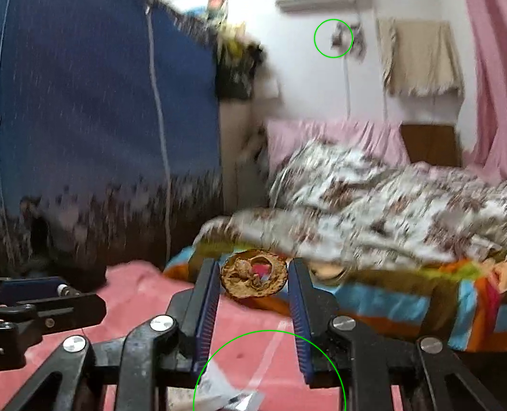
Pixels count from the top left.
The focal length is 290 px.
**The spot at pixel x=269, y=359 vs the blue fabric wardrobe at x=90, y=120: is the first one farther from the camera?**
Nope

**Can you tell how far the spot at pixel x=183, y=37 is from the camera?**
That's 1.54m.

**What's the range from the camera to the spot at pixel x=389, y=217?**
The depth is 0.88m.

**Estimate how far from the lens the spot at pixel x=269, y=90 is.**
It's roughly 2.64m from the lens.

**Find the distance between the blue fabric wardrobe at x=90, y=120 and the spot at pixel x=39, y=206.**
My estimate is 0.37m.

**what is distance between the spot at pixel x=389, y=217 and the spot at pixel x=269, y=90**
I'd say 2.12m.

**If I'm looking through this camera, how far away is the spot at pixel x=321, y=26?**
Looks like 2.36m.

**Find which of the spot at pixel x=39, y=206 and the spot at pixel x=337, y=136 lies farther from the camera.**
The spot at pixel x=337, y=136 lies farther out.

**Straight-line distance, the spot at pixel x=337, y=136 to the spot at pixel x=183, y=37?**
Around 1.49m, point to point.

